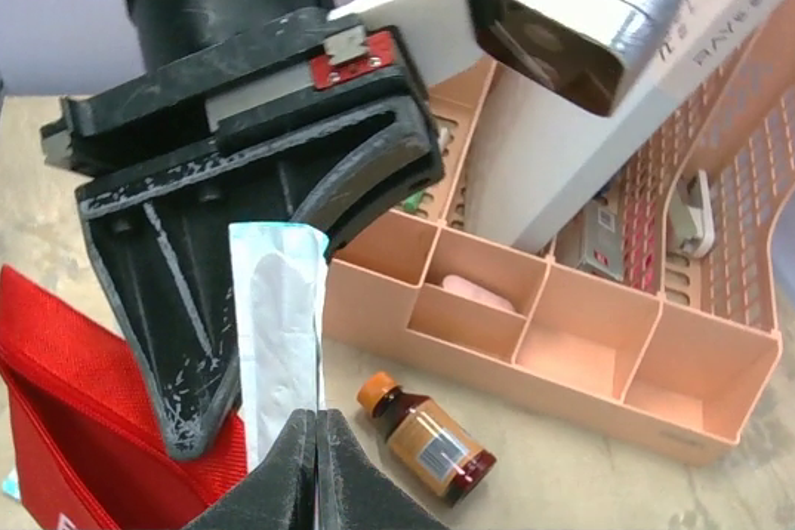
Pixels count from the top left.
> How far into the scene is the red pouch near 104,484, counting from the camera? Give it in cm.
21.4 centimetres
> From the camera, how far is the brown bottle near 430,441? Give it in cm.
41.3 centimetres
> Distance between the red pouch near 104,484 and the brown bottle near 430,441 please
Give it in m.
0.245 metres
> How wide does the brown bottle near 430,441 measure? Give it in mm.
43 millimetres
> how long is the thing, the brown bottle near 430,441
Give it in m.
0.098 metres
